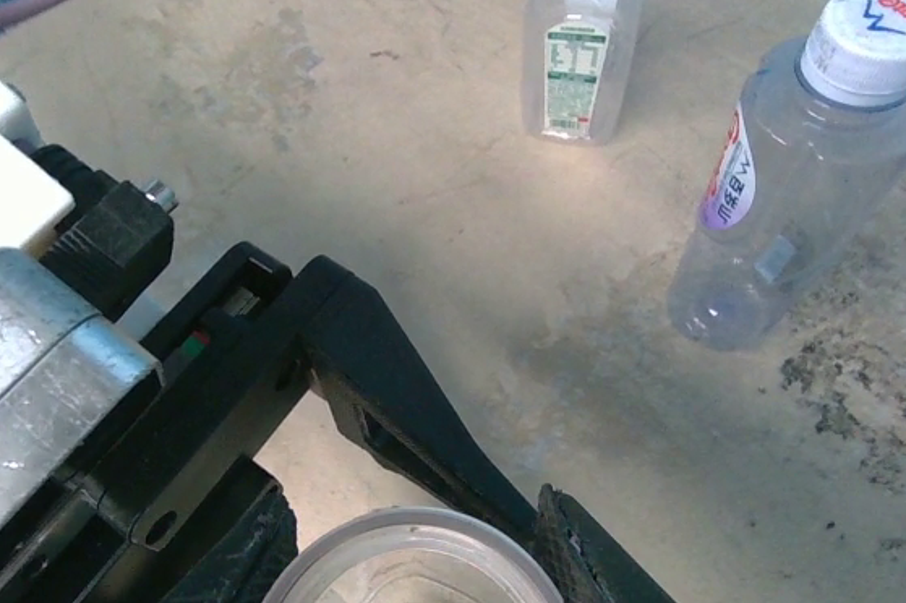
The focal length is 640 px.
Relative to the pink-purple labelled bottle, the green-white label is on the left in the image.
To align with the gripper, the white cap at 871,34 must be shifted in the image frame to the left.
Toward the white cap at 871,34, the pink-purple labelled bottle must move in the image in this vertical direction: up.
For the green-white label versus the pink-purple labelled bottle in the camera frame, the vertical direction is up.
